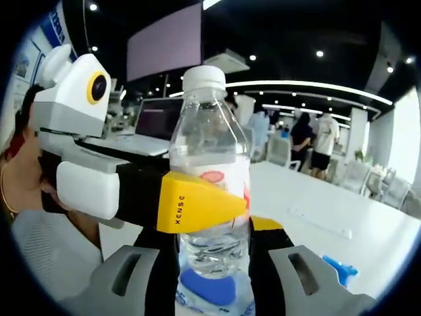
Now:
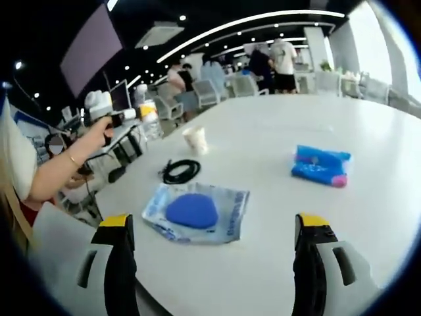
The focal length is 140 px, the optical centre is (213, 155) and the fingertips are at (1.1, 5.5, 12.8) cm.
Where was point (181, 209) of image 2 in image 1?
[199, 279]
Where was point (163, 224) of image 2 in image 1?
[177, 286]
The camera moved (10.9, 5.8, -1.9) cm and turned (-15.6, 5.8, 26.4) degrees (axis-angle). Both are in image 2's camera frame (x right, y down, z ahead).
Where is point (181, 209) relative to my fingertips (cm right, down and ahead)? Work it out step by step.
Same point in image 1: (199, 279)
Lens distortion: too large to triangulate
Depth by eye ≈ 25.5 cm
Right of the camera ≈ -6.2 cm
Down from the camera ≈ 10.6 cm
From the fingertips = (right, down, depth) - fingertips = (-6.2, 10.6, 25.5) - (1.1, 5.5, 12.8) = (-7.3, 5.1, 12.7) cm
Between the fingers? no
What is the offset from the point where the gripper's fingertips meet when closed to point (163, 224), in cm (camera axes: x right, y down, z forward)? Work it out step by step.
Same point in image 1: (177, 286)
Lens distortion: too large to triangulate
Depth by eye ≈ 23.1 cm
Right of the camera ≈ -9.5 cm
Down from the camera ≈ 13.2 cm
From the fingertips = (right, down, depth) - fingertips = (-9.5, 13.2, 23.1) - (1.1, 5.5, 12.8) = (-10.6, 7.7, 10.3) cm
Between the fingers? no
